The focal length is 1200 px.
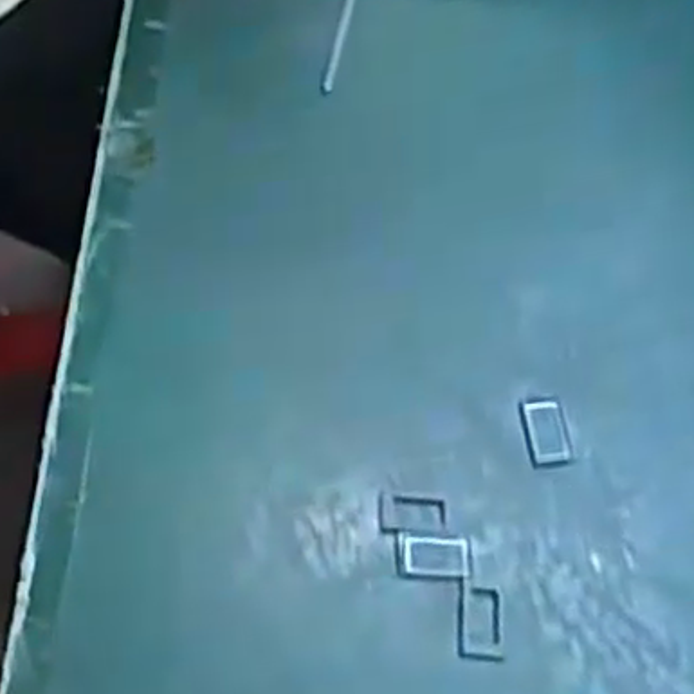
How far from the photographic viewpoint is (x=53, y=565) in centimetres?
32.8

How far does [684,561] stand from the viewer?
34.4 cm

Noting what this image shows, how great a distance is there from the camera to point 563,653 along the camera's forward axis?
0.330 metres

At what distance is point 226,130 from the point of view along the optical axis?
400 millimetres

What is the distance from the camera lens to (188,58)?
41.4 cm

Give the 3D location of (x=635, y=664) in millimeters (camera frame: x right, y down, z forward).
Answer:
(73, 81, 330)

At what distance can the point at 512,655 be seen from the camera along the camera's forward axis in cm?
32.8

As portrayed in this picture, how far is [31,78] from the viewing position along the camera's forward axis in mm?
649

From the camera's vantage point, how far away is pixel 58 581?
32.6 centimetres

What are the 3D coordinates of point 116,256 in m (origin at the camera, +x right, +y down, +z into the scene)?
(-0.072, -0.028, 0.371)

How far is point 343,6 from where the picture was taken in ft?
1.383
